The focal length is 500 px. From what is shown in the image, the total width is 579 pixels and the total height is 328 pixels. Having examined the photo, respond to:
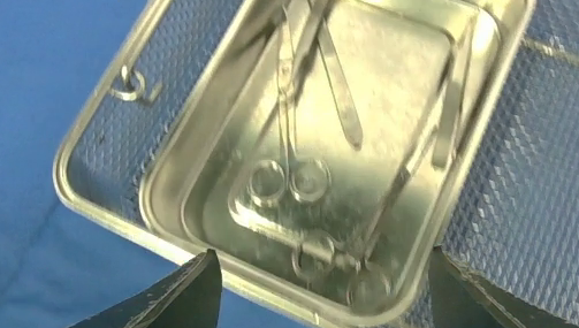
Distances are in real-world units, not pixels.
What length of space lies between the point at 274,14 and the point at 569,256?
243 millimetres

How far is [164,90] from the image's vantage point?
0.314 meters

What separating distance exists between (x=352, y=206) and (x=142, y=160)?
0.135m

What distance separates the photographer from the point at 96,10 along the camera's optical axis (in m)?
0.378

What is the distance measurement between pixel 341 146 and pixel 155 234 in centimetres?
12.6

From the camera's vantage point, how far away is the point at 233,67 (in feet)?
1.052

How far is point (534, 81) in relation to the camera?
32.2 cm

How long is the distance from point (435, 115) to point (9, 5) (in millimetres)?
316

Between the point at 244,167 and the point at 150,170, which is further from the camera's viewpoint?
the point at 244,167

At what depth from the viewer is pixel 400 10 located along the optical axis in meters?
0.345

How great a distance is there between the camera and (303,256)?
296mm

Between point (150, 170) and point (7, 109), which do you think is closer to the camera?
point (150, 170)

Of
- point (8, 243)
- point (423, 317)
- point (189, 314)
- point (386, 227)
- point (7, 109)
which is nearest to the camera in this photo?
point (189, 314)

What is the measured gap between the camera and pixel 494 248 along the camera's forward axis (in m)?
0.287

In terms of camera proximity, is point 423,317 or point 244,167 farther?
point 244,167

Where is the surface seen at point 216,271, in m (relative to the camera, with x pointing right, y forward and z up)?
(-0.020, 0.142, -0.031)

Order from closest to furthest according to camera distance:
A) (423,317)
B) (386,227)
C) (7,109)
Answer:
(423,317)
(386,227)
(7,109)

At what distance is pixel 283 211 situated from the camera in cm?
30.6

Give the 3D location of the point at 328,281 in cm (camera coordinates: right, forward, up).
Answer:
(2.4, 28.9, -7.0)

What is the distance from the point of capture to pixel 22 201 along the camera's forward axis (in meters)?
0.334

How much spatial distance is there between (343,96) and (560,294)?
0.585 ft

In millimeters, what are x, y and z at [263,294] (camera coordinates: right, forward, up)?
(-12, 233, -62)

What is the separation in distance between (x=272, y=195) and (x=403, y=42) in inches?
5.32
